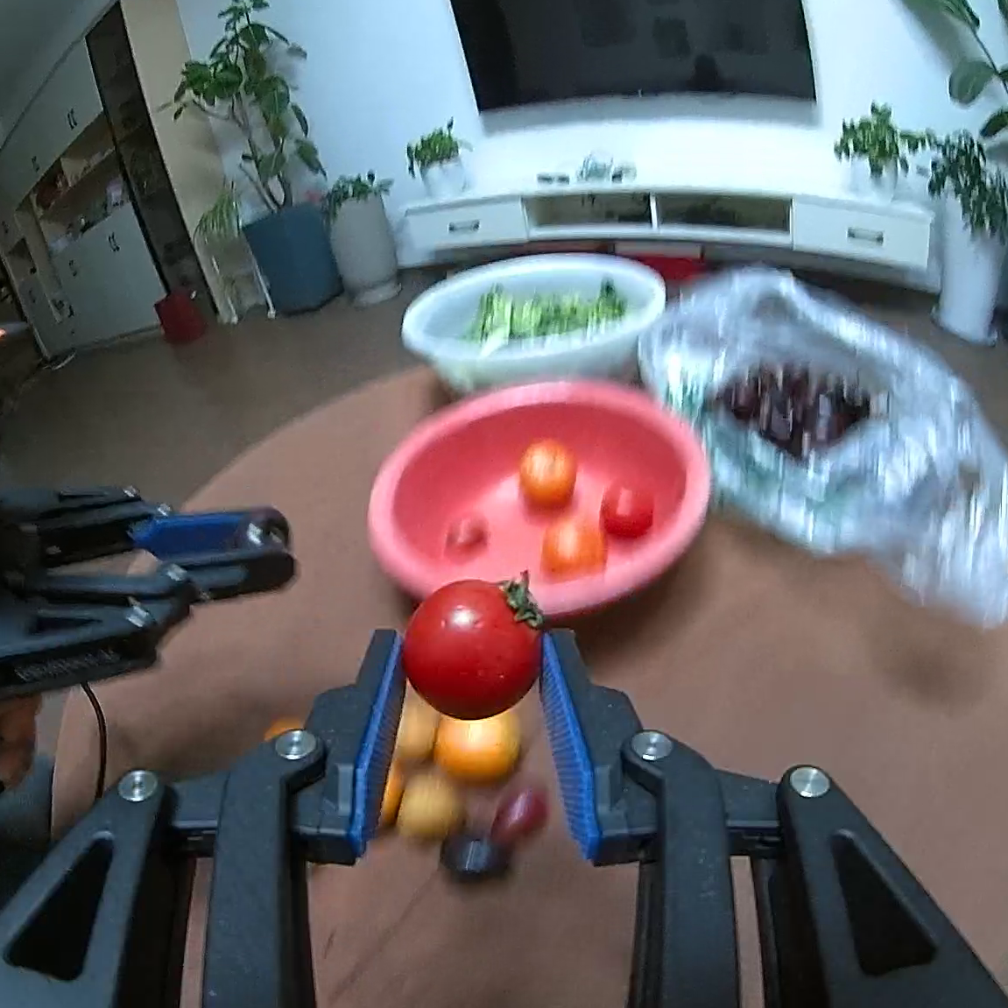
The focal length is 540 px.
<question>In terms of real-world dimensions, which object is larger, the red bowl at column 455, row 468 or the red tomato at column 469, row 653?
A. the red tomato B. the red bowl</question>
<answer>B</answer>
<question>If the robot picked up the white tub at column 435, row 321, which way would it have to carry it in the image to reach the red tomato at column 469, row 653, down or up?
A. down B. up</question>
<answer>A</answer>
<question>Which way does the white tub at column 435, row 321 need to move relative to the camera to reach the red tomato at column 469, row 653, farther or closer?
A. closer B. farther</question>
<answer>A</answer>
<question>Would you say the red bowl at column 455, row 468 is closer to the viewer than the red tomato at column 469, row 653, or farther from the viewer?
A. closer B. farther</question>
<answer>B</answer>
<question>in the photo, does the red tomato at column 469, row 653 have to go down or up to get to the red bowl at column 455, row 468?
A. up B. down</question>
<answer>A</answer>
